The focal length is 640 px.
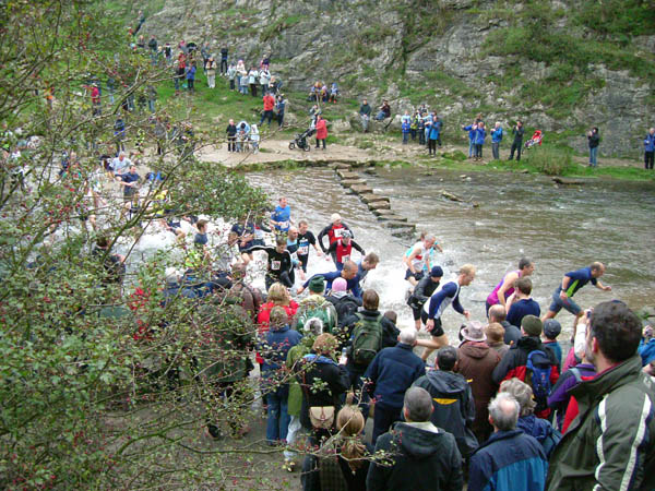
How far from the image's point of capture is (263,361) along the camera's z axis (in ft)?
21.5

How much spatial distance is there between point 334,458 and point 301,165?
19.9 metres

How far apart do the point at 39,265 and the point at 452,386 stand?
356 centimetres

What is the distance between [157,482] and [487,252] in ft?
39.1

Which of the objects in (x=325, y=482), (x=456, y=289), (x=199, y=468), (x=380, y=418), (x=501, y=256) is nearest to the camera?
(x=199, y=468)

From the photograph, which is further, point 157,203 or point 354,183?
point 354,183

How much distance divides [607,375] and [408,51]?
105ft

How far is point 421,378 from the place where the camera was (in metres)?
5.80

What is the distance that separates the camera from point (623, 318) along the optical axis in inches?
128

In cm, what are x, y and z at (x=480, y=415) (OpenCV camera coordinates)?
(157, 173, 655)

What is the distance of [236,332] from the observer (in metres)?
5.42

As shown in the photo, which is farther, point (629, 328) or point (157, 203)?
point (157, 203)

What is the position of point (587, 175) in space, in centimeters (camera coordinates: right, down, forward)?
(964, -261, 2378)

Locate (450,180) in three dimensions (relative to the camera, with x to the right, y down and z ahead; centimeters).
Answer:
(438, -232, 2289)

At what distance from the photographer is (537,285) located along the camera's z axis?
13094 millimetres

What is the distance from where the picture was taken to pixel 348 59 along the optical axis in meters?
33.7

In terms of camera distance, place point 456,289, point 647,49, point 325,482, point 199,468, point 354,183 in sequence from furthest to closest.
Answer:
point 647,49, point 354,183, point 456,289, point 325,482, point 199,468

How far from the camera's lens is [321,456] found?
467cm

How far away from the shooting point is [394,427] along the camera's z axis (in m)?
4.85

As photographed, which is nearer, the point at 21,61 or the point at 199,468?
the point at 199,468

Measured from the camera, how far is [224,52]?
33.3 metres

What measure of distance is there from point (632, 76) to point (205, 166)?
25.9 m

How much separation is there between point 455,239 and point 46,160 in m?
12.2
